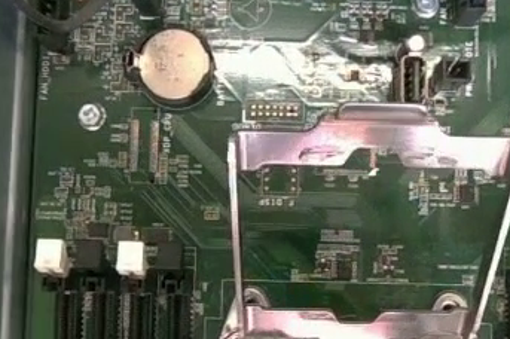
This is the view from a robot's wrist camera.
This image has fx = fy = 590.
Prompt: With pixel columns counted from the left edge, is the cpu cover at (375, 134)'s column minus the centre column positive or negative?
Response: Positive

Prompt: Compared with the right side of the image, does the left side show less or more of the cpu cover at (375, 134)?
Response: Less

